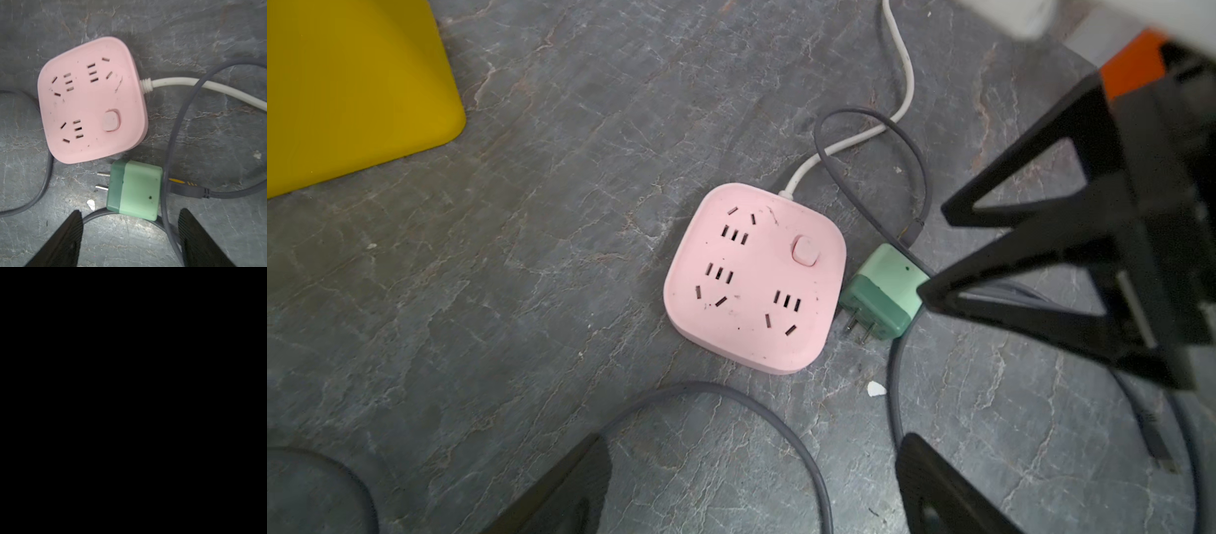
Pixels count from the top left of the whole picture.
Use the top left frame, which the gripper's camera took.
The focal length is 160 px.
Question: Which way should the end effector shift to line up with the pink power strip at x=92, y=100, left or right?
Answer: The pink power strip at x=92, y=100? left.

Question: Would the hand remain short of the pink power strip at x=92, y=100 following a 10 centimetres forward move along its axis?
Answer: No

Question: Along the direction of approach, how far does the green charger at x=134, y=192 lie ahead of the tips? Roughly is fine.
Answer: Around 3 centimetres to go.

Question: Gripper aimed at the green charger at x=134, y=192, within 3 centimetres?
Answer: Yes

